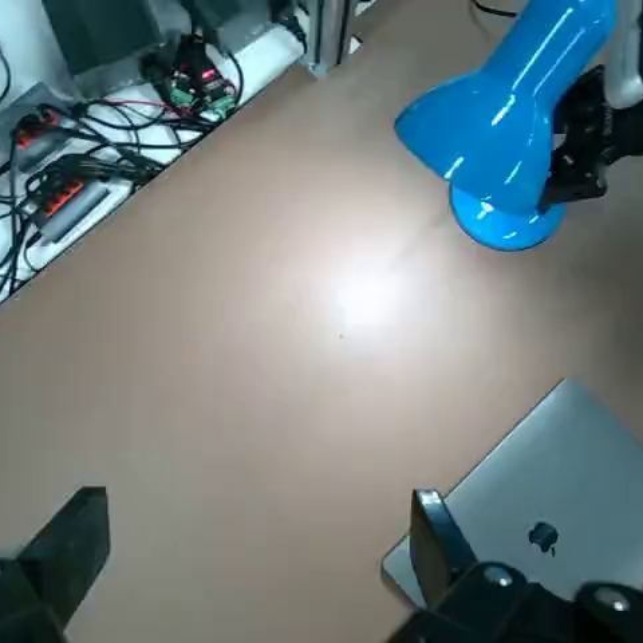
To bring the tool in line with the lampshade, nudge it right.
Along the gripper's pointing direction, the lampshade lies ahead of the fingertips by 18 cm.
